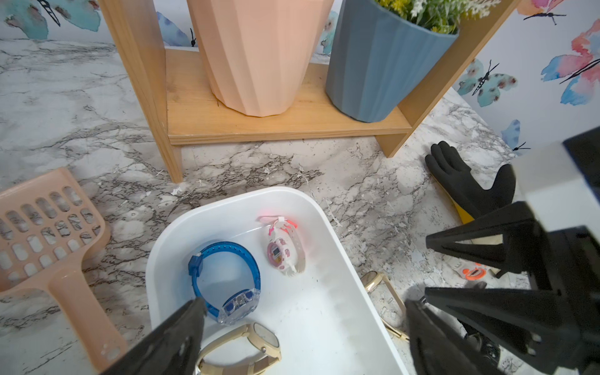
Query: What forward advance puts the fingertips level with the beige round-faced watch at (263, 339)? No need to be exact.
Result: Counting only the direction the gripper points, the beige round-faced watch at (263, 339) is ahead of the jaw tips by 5 cm.
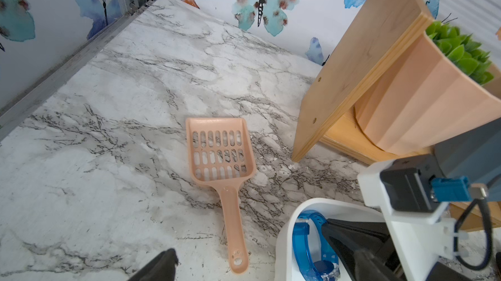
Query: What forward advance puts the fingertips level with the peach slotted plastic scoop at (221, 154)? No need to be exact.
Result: Counting only the direction the gripper points, the peach slotted plastic scoop at (221, 154) is ahead of the jaw tips by 19 cm.
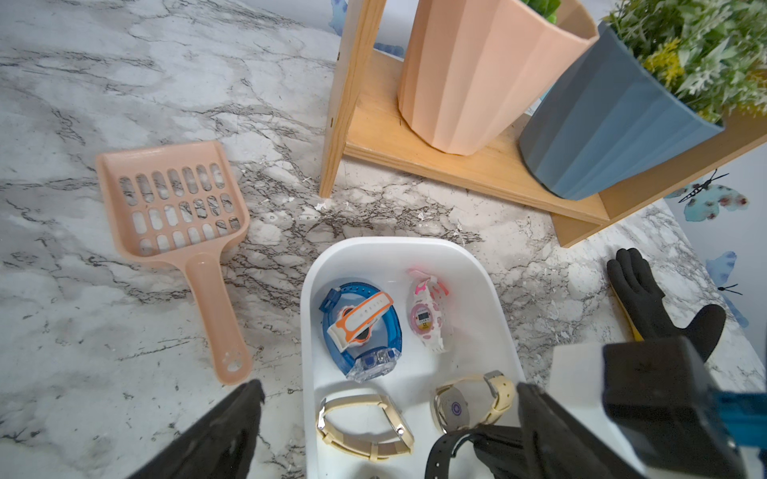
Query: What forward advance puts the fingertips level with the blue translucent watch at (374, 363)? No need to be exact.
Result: Counting only the direction the gripper points, the blue translucent watch at (374, 363) is ahead of the jaw tips by 8 cm.
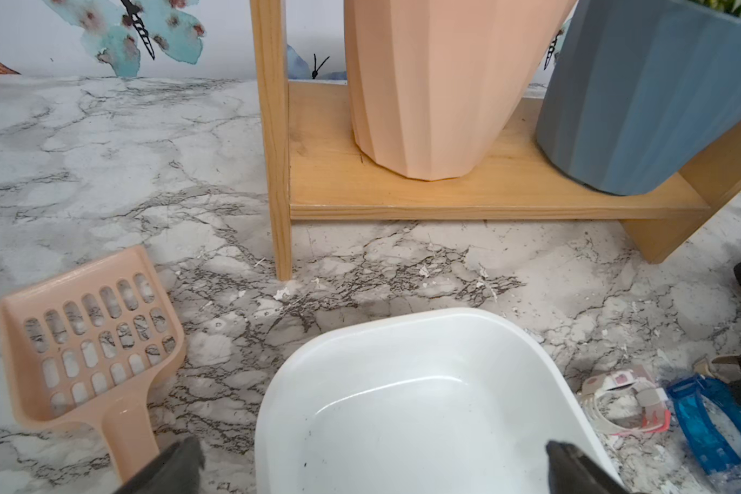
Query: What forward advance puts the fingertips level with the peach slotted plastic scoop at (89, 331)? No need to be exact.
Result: Counting only the direction the gripper points, the peach slotted plastic scoop at (89, 331) is ahead of the jaw tips by 13 cm.
